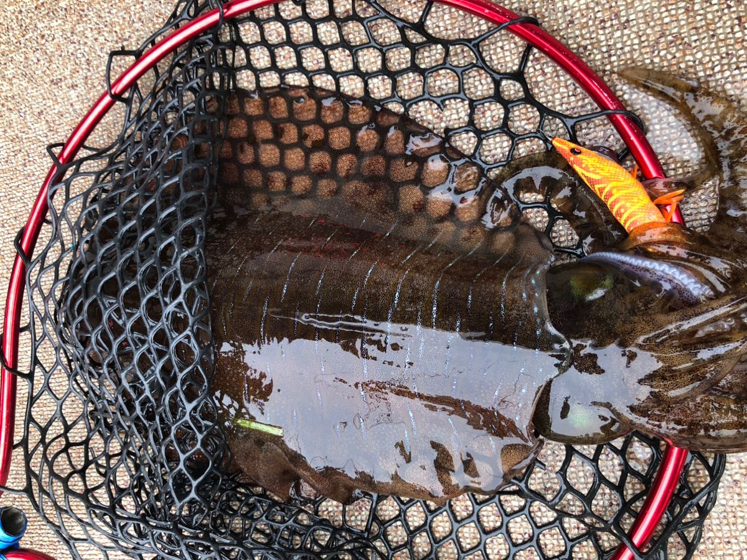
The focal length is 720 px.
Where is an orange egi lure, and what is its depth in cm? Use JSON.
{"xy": [617, 187], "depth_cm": 42.9}
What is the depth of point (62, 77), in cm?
58.2
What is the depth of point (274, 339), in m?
0.442
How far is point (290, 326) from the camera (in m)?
0.440
